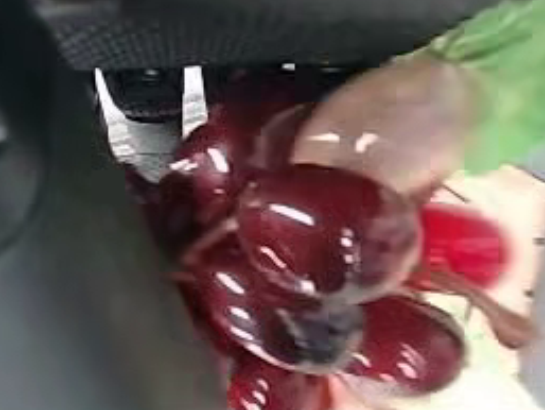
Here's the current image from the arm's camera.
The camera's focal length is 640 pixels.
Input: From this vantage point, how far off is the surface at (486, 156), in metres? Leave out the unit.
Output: 0.089
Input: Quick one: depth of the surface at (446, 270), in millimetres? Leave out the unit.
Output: 108
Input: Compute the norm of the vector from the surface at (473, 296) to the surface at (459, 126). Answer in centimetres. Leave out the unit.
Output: 3.5
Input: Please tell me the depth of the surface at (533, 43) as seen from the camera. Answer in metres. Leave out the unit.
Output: 0.092
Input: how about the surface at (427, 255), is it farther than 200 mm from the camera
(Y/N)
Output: N
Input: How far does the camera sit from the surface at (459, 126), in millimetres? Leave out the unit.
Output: 83
